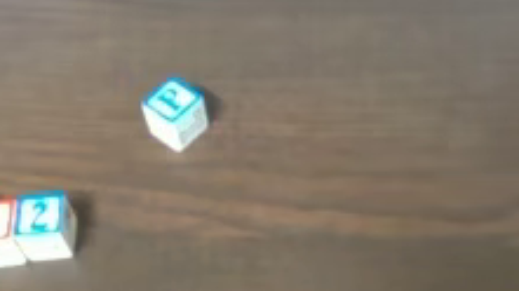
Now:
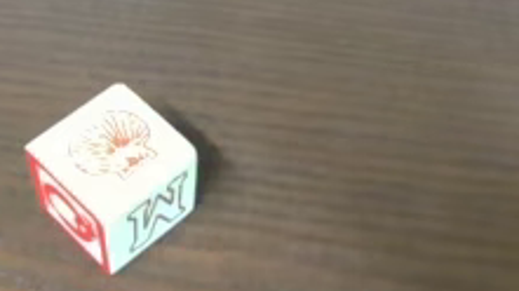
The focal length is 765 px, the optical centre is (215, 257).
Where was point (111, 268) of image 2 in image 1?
out of view
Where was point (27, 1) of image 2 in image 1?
out of view
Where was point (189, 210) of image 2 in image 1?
out of view
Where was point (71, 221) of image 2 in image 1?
out of view
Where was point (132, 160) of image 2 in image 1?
out of view
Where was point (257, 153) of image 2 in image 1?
out of view
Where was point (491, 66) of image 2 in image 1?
out of view
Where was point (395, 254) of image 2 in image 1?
out of view
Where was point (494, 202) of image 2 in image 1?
out of view
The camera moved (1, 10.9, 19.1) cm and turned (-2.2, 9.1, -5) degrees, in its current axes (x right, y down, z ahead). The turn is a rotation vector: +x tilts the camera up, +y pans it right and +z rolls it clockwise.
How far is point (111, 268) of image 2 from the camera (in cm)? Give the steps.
Same point in image 1: out of view, so can't triangulate
Depth by eye ≈ 19.7 cm
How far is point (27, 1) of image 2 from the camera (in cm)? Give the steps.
Same point in image 1: out of view, so can't triangulate
Depth by eye ≈ 24.3 cm
